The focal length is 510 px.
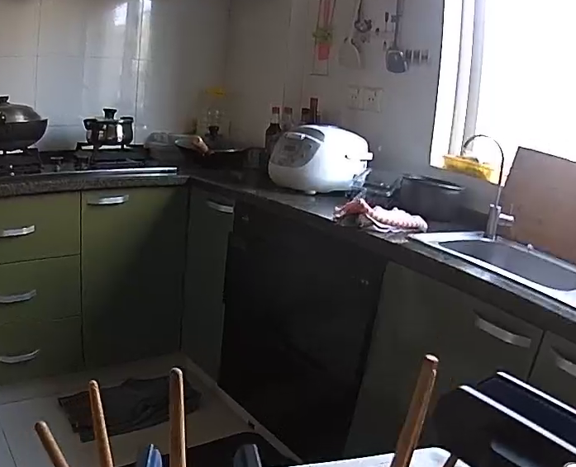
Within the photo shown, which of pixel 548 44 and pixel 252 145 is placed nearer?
pixel 548 44

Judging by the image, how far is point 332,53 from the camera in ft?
6.485

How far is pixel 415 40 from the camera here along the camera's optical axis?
169.6 centimetres

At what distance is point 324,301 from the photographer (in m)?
1.306

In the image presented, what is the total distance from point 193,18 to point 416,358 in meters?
1.881

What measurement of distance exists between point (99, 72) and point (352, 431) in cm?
174.0

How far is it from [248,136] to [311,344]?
1176 mm

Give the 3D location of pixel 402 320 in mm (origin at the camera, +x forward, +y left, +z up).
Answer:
(1110, -258, -185)

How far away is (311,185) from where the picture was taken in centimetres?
158.0

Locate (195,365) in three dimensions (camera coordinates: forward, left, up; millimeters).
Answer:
(1887, 353, -505)

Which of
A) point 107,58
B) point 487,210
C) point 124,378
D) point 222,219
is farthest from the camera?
point 107,58

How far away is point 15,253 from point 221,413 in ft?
2.932

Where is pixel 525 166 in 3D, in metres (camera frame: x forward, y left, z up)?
(1.418, -0.718, 0.230)

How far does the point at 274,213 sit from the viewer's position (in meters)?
1.439

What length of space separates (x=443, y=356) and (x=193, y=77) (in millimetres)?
1796

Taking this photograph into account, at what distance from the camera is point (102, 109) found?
6.775 ft

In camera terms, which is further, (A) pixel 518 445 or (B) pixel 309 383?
(B) pixel 309 383

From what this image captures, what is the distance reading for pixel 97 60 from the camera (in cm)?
200.2

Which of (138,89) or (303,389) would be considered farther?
(138,89)

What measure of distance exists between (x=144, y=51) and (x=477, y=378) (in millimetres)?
1903

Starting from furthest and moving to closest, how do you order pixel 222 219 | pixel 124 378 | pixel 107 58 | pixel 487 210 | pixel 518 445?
pixel 107 58
pixel 124 378
pixel 222 219
pixel 487 210
pixel 518 445

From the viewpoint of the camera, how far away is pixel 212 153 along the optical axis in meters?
1.891

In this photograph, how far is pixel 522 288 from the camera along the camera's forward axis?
92.6cm
